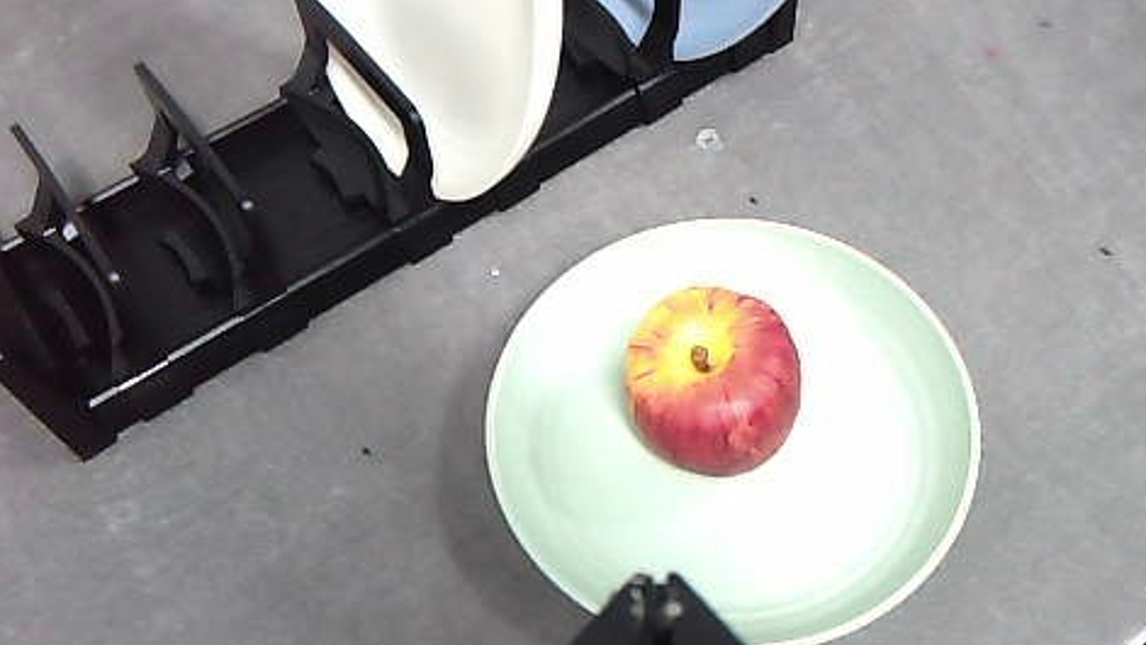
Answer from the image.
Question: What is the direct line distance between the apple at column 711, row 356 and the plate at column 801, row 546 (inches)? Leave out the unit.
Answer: 3.5

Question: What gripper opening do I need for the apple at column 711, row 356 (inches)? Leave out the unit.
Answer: 2.7

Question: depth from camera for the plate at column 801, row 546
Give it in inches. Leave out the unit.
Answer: 17.4

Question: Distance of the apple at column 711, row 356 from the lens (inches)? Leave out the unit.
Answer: 16.4

